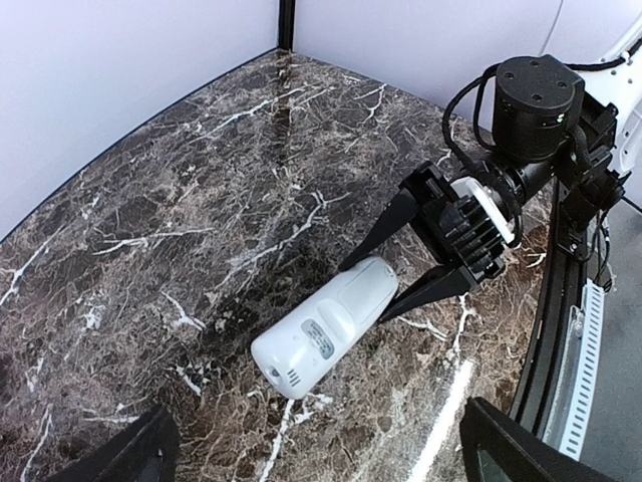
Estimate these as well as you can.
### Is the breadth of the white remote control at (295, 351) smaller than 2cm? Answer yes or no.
no

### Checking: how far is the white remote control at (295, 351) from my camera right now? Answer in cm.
approximately 20cm

